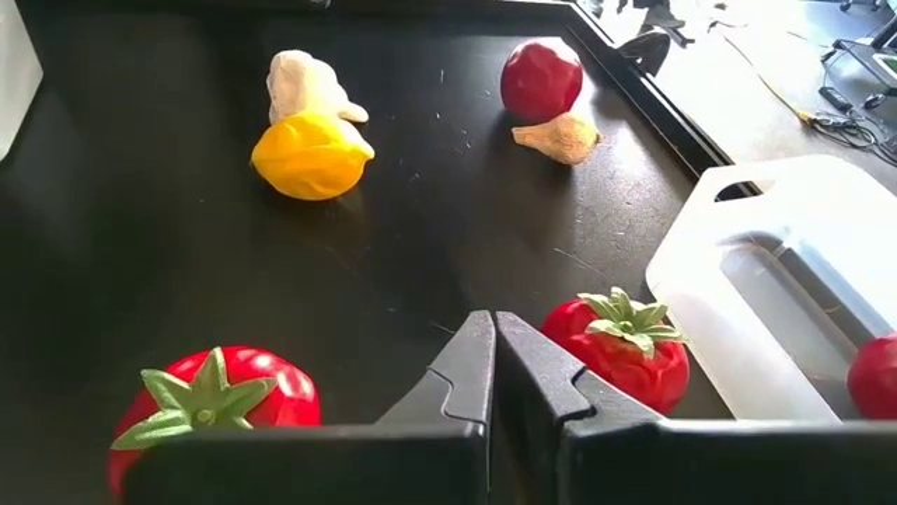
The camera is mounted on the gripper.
From the camera's view, which side of the yellow lemon near (313, 153) should you push, left or right, to slide it away from the tomato near (608, 328)?
Answer:
Right.
Someone sees this photo reflected in a mirror. Which half, left or right, should they look at to find the yellow lemon near (313, 153)?
Answer:
Right.
If the tomato near (608, 328) and the off-white garlic bulb near (303, 84) swapped places, would the tomato near (608, 328) look bigger to the camera afterward?
Answer:
No.
In a left-right mirrored copy of the photo, which side of the tomato near (608, 328) is the off-white garlic bulb near (303, 84) on, right or left?
Answer:
Right.
For someone behind the camera facing the same way, is the off-white garlic bulb near (303, 84) on their right-hand side?
Answer:
No.
